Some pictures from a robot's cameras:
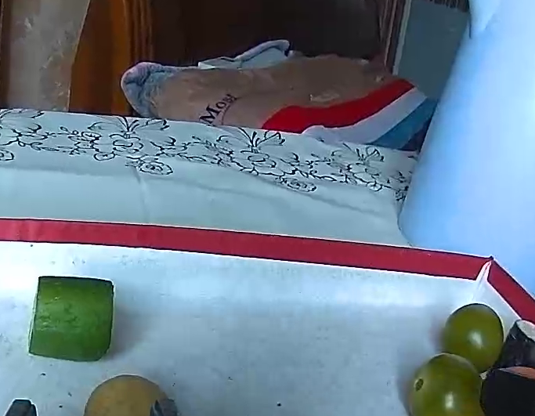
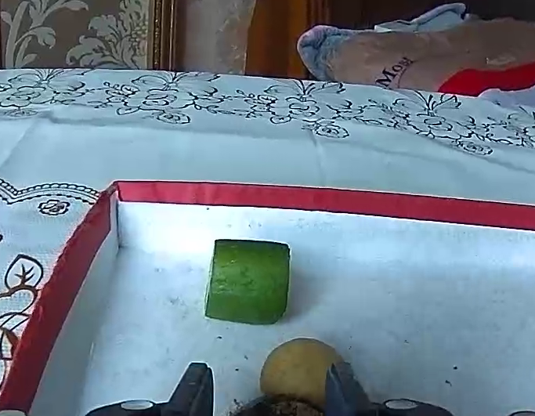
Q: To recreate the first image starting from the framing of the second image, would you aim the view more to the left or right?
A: Right.
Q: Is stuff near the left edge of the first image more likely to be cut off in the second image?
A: No.
